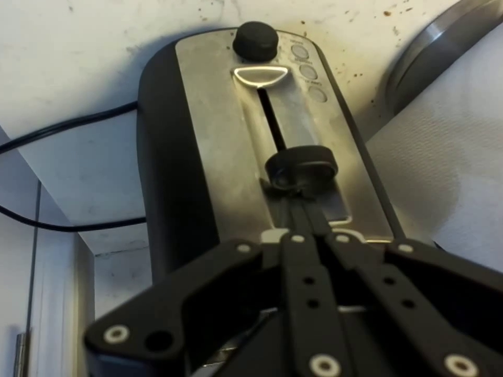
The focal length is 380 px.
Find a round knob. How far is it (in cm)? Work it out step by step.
Location: (256, 41)
Edge pixels: (234, 39), (278, 44)
Size in the image = √((278 − 234)² + (44 − 39)²) = 44 px
Physical size ≈ 2.8 cm
Distance = focal length × physical size ÷ size in the image = 380 × 2.8 ÷ 44 = 24.2 cm
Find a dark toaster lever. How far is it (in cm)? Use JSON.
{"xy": [302, 164], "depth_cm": 18.5}
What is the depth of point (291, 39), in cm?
26.5
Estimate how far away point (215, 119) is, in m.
0.222
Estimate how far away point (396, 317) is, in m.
0.085
